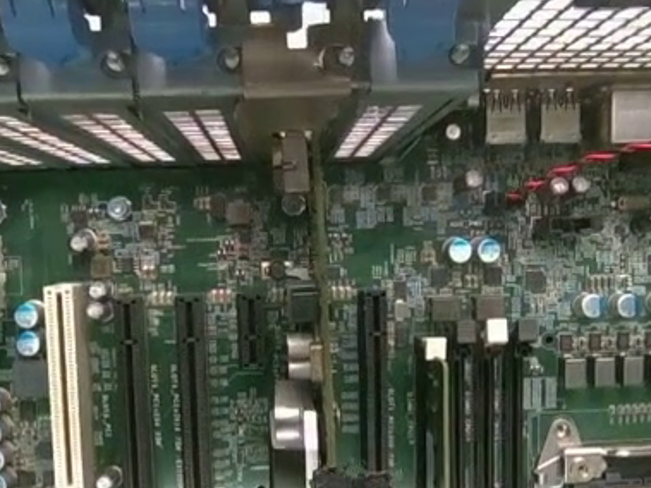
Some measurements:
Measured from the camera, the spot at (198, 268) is 22.9 centimeters away.
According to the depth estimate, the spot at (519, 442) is 23.3 centimeters from the camera.
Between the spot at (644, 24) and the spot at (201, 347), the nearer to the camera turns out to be the spot at (644, 24).
